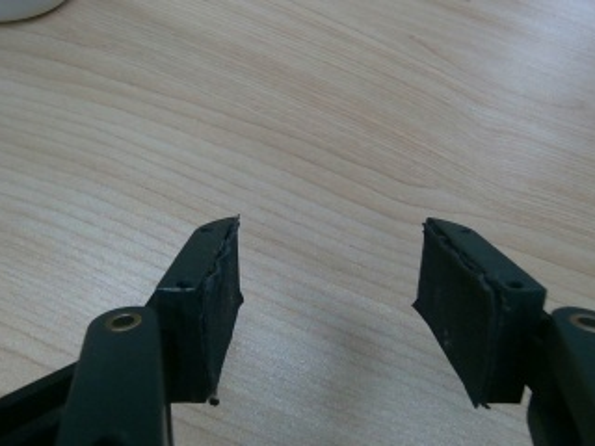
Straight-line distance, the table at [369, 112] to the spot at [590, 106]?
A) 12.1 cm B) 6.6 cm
A)
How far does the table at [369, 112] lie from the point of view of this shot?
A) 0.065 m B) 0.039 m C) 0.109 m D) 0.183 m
D)
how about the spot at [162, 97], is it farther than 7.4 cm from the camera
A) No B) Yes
B)
